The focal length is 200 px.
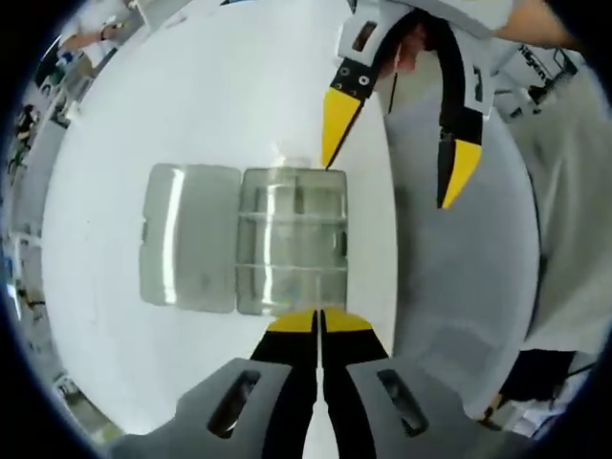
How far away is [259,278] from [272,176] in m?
0.13

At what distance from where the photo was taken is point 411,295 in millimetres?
255

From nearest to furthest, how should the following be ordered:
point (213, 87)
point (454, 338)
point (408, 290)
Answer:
point (454, 338)
point (408, 290)
point (213, 87)

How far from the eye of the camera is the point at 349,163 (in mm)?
276

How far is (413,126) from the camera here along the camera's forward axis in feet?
0.86

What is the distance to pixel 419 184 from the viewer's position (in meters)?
0.27

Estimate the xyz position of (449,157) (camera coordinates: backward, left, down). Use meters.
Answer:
(-0.106, -0.088, -0.043)

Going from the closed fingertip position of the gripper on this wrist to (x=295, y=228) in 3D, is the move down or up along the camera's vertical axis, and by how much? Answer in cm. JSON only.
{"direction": "up", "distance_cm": 4.4}

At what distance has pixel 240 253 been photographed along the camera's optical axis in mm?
208

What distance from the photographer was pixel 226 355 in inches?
8.69

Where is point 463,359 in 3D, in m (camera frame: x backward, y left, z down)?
(-0.153, -0.180, 0.164)

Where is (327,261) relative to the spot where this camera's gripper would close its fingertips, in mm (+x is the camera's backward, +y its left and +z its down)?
(-127, -19, -3)

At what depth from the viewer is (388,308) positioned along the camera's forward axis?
0.811 feet

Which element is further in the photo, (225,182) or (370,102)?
(370,102)

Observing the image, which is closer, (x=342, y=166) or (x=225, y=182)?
(x=225, y=182)

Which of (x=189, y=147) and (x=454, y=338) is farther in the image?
(x=189, y=147)

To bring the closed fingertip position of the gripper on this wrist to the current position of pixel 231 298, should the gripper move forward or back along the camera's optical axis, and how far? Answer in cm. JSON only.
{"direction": "forward", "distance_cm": 6.8}

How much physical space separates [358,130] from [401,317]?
0.951 ft

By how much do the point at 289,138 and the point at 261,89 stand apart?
0.12m

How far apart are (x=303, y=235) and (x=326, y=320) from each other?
16.6 cm

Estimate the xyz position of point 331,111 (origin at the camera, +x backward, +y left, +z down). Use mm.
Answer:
(-104, -10, -64)

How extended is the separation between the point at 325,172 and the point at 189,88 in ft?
1.15

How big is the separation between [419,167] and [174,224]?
0.34m

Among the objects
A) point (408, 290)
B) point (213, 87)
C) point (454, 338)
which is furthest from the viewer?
point (213, 87)

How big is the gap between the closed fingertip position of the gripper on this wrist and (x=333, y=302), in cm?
13.0

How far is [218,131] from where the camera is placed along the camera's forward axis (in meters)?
0.27

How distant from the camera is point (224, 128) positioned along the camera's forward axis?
0.895 feet
